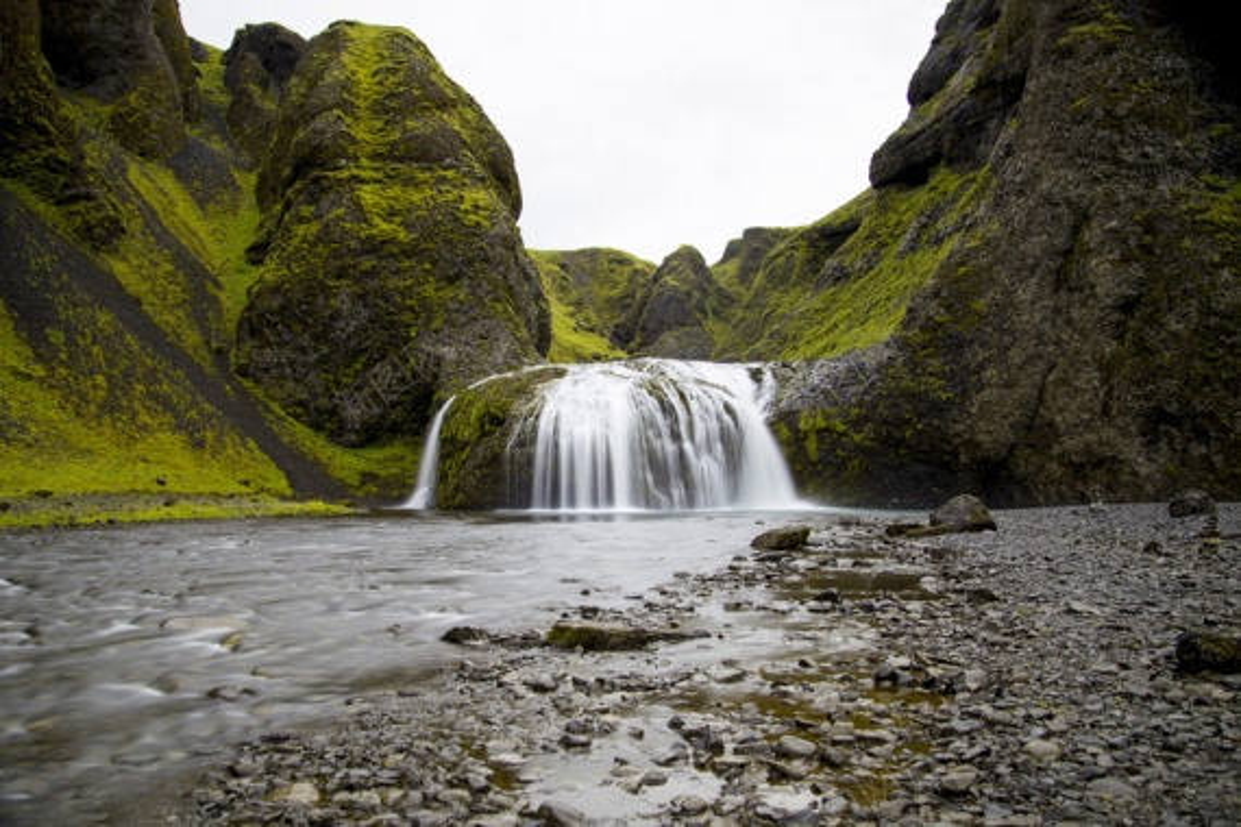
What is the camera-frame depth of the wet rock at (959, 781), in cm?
354.5
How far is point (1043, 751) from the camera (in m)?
3.826
